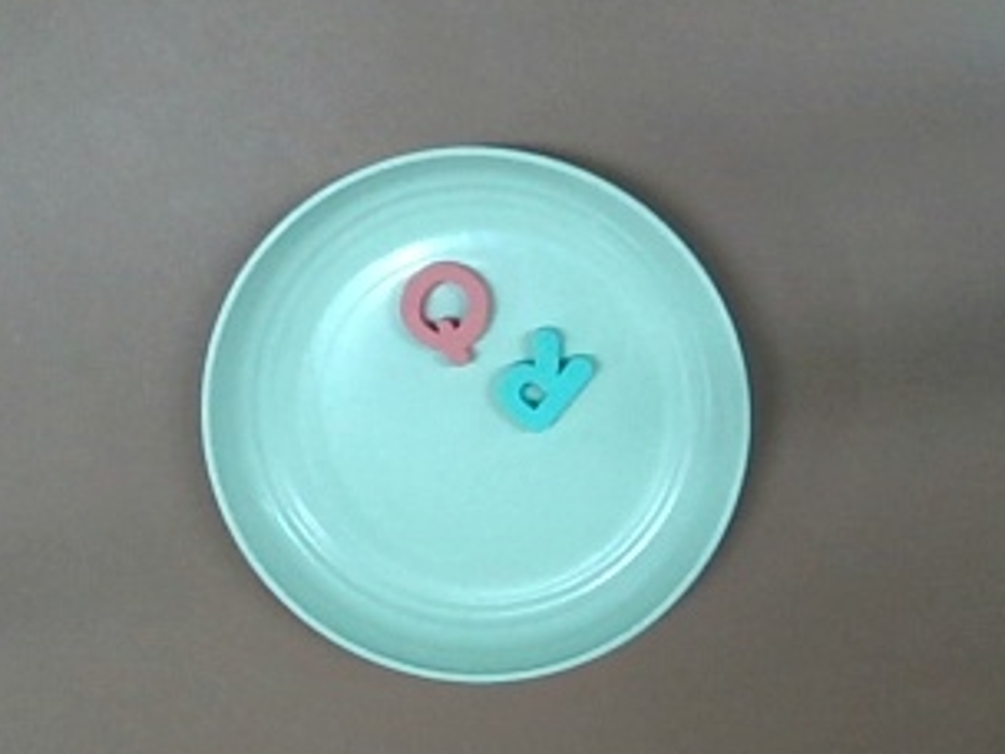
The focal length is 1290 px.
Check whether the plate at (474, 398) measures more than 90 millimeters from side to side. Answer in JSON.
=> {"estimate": true}
